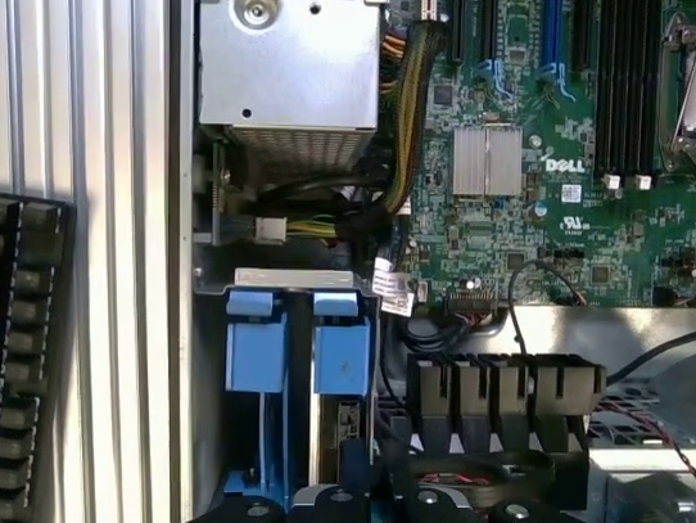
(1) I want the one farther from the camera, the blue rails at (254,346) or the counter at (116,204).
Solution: The more distant is the counter.
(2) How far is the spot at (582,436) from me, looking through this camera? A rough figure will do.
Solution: The spot at (582,436) sits about 26 centimetres away.
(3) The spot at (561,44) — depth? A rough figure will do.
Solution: 32 centimetres or so.
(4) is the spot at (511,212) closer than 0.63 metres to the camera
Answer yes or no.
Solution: yes
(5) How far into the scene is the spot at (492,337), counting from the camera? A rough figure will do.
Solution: Roughly 34 centimetres from the viewpoint.
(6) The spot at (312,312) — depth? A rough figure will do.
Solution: Around 20 centimetres.
